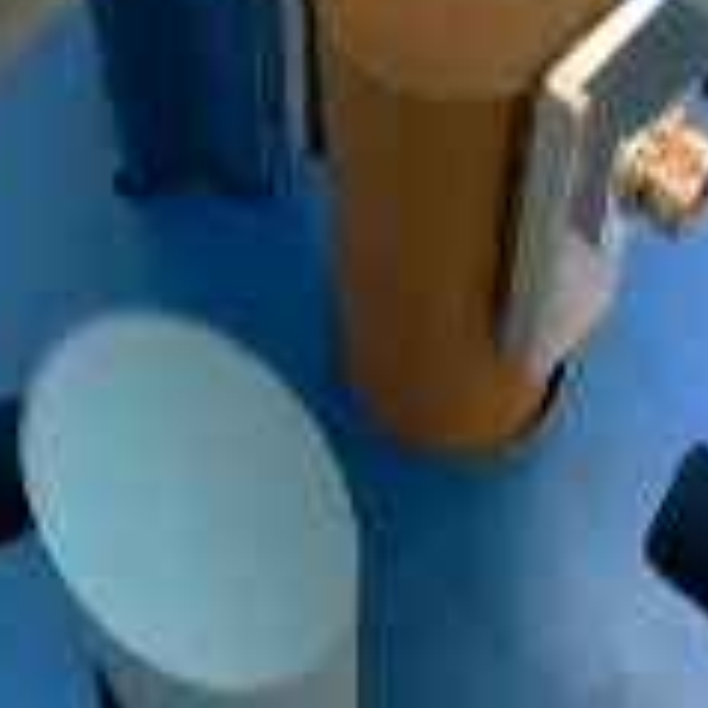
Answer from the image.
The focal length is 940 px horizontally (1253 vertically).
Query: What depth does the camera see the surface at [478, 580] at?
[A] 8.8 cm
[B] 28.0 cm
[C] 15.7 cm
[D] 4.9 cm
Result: C
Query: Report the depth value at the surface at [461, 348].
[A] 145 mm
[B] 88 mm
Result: A
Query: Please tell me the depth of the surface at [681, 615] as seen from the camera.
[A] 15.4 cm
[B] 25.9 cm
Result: A
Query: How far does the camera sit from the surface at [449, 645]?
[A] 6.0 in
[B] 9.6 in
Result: A
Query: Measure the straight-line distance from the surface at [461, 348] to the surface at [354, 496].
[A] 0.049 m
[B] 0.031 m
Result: B
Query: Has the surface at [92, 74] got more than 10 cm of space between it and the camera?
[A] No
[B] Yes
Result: B
